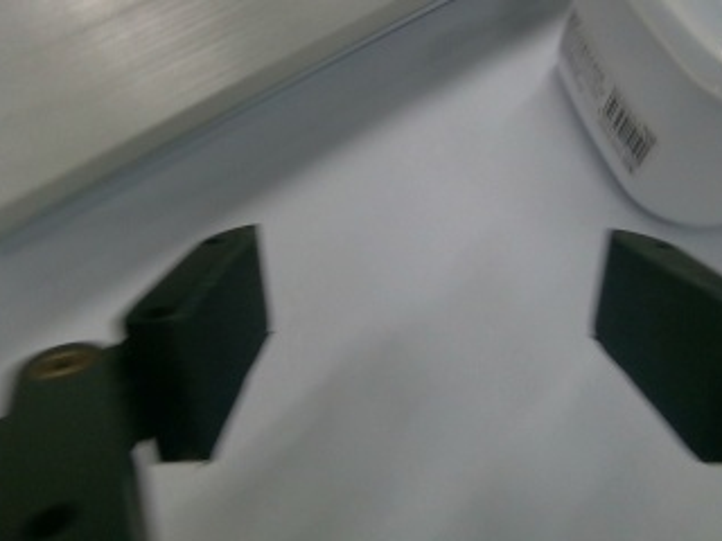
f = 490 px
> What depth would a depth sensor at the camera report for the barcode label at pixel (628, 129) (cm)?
Maybe 15.0 centimetres.
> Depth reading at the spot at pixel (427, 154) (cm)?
Around 18.4 centimetres.
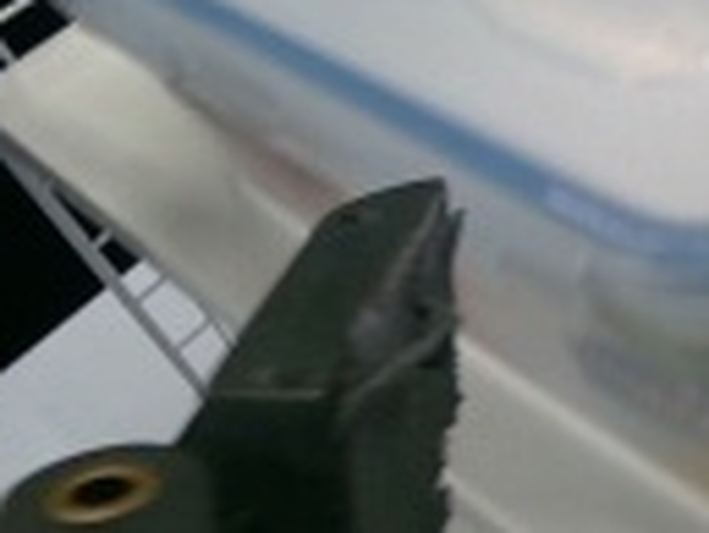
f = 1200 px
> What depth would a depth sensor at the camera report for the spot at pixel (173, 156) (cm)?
Maybe 29.8 centimetres.
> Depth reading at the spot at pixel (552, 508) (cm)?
Around 18.3 centimetres.
